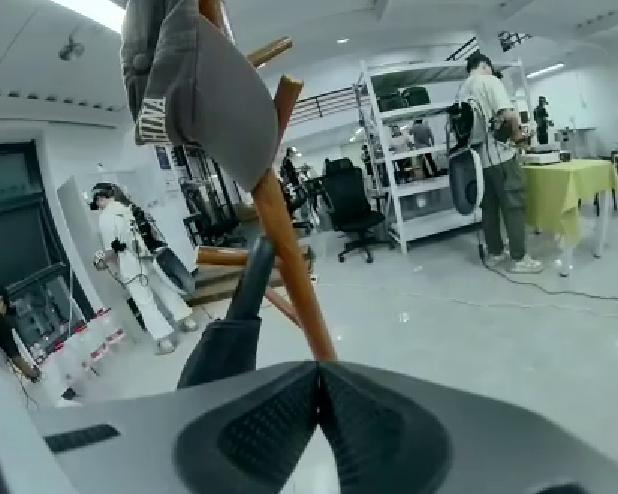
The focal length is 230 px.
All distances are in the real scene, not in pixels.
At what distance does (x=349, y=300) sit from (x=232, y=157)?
5.246 ft

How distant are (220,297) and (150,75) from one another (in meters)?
2.49

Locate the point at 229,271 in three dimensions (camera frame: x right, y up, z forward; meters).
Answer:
(-1.001, -0.309, 2.773)

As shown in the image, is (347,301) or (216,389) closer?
(216,389)

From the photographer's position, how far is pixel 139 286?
1.68 m

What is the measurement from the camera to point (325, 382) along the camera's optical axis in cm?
9.7

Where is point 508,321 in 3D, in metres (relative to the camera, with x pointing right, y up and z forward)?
(1.057, -0.395, 0.925)

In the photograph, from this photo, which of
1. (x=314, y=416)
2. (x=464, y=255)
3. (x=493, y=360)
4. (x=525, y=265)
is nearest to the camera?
(x=314, y=416)

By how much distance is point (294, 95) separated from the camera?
0.493ft

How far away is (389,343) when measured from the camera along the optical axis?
113.1 cm

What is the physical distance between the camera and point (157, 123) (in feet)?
0.51

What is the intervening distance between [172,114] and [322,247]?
2.62m

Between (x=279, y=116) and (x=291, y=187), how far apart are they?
3.06 m

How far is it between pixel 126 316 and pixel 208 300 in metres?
0.97

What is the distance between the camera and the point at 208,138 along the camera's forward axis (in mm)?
170

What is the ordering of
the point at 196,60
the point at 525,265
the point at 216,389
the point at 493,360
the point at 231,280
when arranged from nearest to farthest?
1. the point at 216,389
2. the point at 196,60
3. the point at 493,360
4. the point at 525,265
5. the point at 231,280

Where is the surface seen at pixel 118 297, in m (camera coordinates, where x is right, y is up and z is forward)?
(-2.115, -0.545, 2.084)

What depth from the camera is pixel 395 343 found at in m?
1.11

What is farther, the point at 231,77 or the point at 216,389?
the point at 231,77

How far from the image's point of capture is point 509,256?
140.2 centimetres

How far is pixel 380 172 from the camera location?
7.994ft

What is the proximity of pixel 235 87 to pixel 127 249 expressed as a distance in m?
2.12
